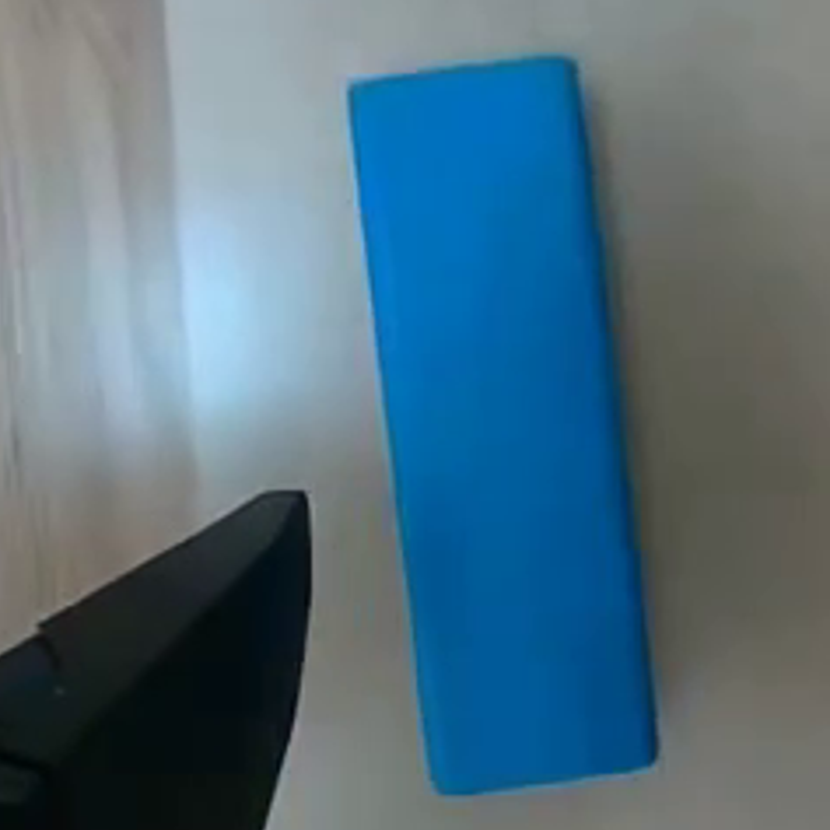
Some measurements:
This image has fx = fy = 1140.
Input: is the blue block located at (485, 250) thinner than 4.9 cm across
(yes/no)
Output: yes
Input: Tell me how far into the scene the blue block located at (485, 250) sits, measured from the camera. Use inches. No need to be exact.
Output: 5 in
